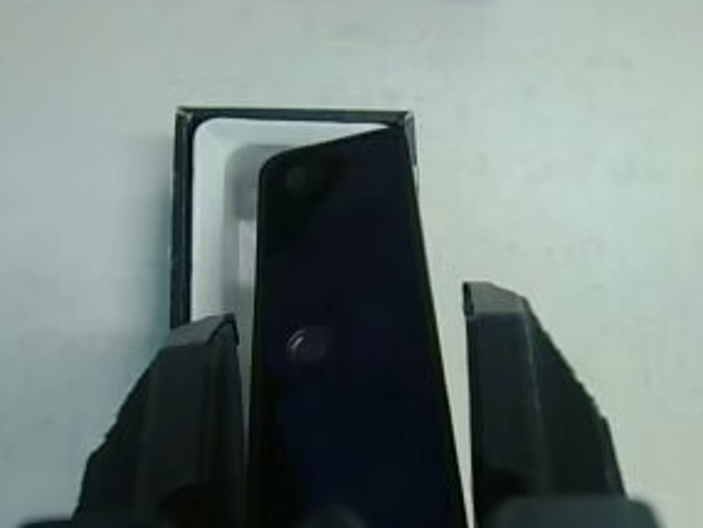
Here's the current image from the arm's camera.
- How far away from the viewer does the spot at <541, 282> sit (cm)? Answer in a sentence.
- Its depth is about 15.8 centimeters.
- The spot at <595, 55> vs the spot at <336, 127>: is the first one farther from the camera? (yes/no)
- Yes
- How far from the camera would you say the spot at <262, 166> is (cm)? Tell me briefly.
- Around 13.7 centimeters.
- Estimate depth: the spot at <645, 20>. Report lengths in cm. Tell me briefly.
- Depth: 18.2 centimeters.
